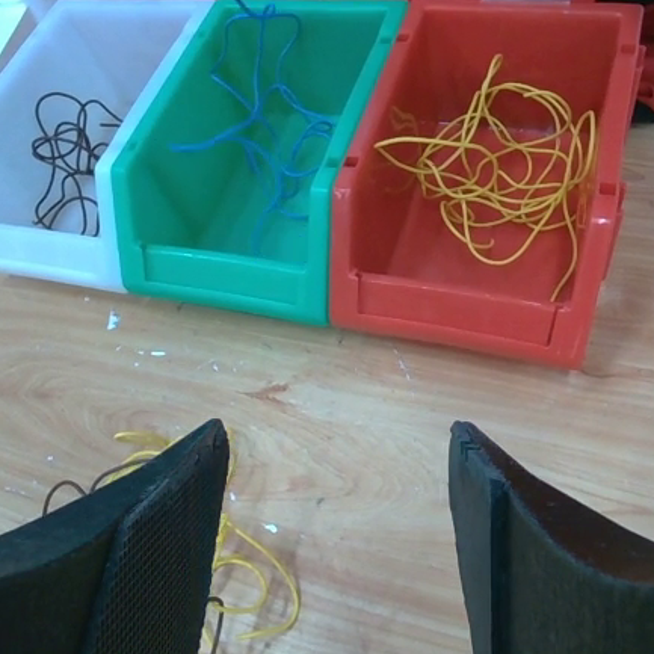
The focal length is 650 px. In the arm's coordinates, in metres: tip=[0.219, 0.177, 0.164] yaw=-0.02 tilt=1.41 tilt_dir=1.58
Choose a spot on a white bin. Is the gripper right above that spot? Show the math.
White bin: at (101, 47)
Where the gripper would land: (420, 583)
Gap right in the picture ≈ -0.195 m
Gap up in the picture ≈ 0.342 m
Picture right, in the arm's axes = (cos(yaw), sin(yaw)) = (cos(-0.02), sin(-0.02)) = (1.000, -0.020)
Picture up, in the arm's axes = (-sin(yaw), cos(yaw)) = (0.020, 1.000)
Move = gap right * picture right + gap up * picture up = -0.195 * (1.000, -0.020) + 0.342 * (0.020, 1.000) = (-0.188, 0.346) m
Target = tip + move = (0.219, 0.177) + (-0.188, 0.346) = (0.031, 0.523) m
Distance to move = sqrt((-0.188)^2 + 0.346^2) = 0.394 m
Lined up (within 0.02 m)? 0.394 >= 0.02, so no
